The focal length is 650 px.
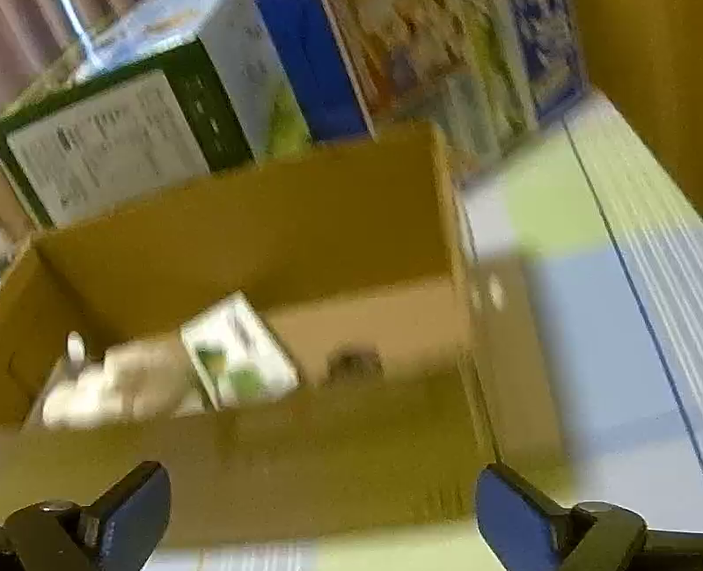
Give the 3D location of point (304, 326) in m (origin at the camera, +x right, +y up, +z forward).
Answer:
(-0.036, -0.032, 0.508)

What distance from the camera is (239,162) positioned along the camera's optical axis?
0.50 m

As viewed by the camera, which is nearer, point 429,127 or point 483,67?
point 429,127

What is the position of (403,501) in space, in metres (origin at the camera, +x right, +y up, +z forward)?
(0.027, -0.111, 0.326)

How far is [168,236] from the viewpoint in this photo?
1.592ft

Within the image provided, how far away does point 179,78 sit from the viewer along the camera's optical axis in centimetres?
45.3

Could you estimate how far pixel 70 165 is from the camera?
493 mm

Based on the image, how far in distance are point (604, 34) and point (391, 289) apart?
0.40 meters

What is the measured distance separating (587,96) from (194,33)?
0.41 meters

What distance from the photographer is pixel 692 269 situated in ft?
1.41

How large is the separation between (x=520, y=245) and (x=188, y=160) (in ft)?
0.87

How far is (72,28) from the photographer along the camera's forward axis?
1.38m

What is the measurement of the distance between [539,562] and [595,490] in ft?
0.88

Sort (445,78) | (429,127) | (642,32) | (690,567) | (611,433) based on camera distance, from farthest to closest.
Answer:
1. (642,32)
2. (445,78)
3. (429,127)
4. (611,433)
5. (690,567)

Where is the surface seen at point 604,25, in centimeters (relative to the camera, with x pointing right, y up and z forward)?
(27.8, 28.5, 64.7)

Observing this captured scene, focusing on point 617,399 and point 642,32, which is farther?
point 642,32

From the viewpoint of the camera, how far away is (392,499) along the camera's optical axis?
0.32m

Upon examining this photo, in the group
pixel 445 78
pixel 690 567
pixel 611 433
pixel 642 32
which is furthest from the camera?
pixel 642 32

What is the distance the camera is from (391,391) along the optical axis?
27.0cm

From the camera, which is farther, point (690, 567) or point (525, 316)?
point (525, 316)

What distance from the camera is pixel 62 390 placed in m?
0.43

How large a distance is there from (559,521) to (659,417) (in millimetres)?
303

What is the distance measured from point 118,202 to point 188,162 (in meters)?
0.07
